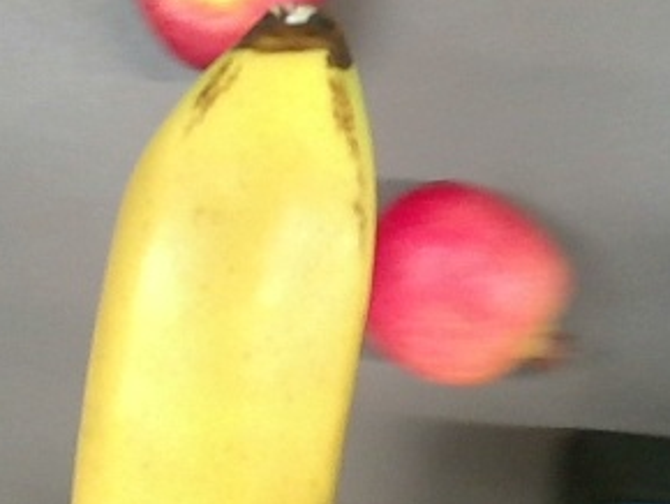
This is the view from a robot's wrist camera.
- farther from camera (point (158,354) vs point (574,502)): point (574,502)
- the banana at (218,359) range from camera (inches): 4.5
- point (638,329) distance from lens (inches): 15.2
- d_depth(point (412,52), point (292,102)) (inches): 10.4
